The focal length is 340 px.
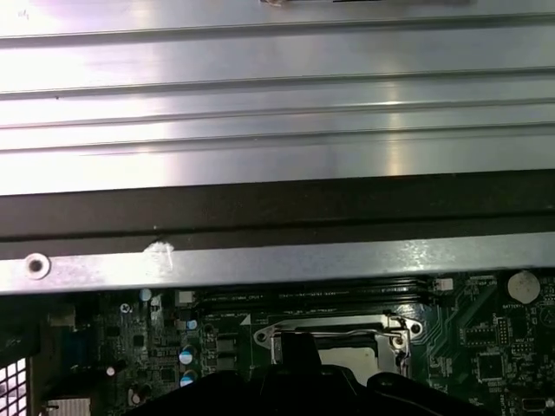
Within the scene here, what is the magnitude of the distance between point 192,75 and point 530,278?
0.835 feet

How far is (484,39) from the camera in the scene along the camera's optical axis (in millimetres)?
240

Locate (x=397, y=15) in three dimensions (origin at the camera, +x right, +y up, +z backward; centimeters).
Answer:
(8.4, 13.9, -23.8)

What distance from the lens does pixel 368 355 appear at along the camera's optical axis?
0.658 ft

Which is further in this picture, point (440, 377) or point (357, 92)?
point (357, 92)

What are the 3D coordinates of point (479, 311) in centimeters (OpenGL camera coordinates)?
(12.5, -6.2, -21.1)

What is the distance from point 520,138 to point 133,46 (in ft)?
0.920

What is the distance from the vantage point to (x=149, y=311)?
0.209 meters

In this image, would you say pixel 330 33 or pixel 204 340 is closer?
pixel 204 340

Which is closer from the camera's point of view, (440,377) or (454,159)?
(440,377)

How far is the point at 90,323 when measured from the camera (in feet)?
0.682

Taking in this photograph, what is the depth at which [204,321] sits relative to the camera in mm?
209

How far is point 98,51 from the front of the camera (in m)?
0.237

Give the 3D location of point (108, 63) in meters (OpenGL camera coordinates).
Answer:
(-0.118, 0.104, -0.237)

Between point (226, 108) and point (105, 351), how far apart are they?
174mm

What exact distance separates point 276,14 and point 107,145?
0.149 m

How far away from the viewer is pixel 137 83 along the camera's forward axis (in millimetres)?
237

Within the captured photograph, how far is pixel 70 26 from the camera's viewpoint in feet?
0.779

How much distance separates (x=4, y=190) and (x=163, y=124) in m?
0.120

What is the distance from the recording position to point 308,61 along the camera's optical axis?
238mm

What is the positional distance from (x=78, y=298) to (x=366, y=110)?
21.7 cm
